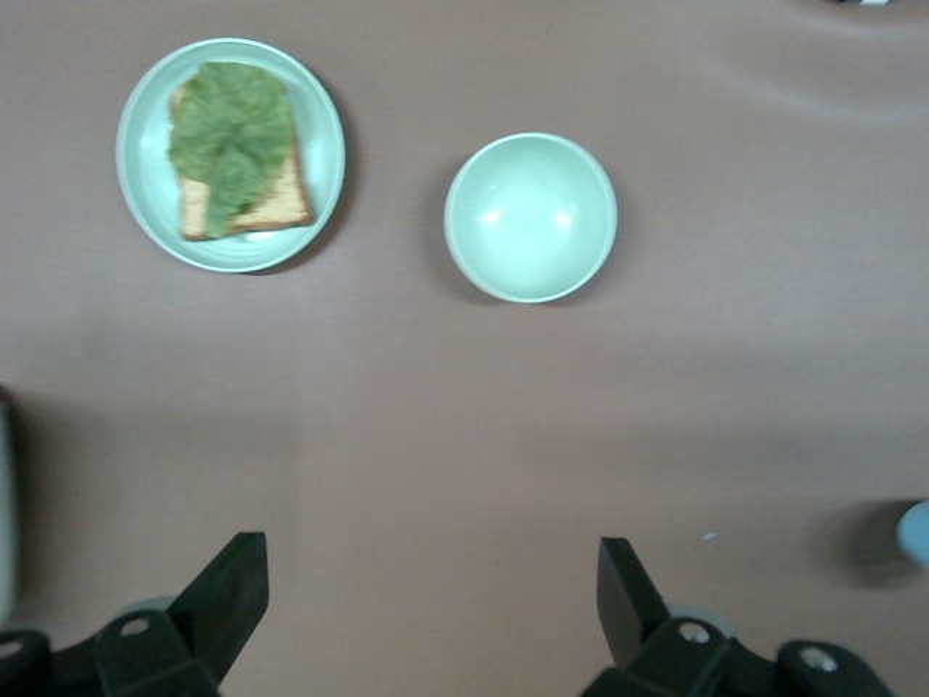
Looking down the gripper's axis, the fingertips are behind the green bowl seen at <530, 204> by 34 centimeters.
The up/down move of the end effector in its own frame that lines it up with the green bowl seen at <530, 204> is 16 centimeters up.
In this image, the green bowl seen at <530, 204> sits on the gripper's right.
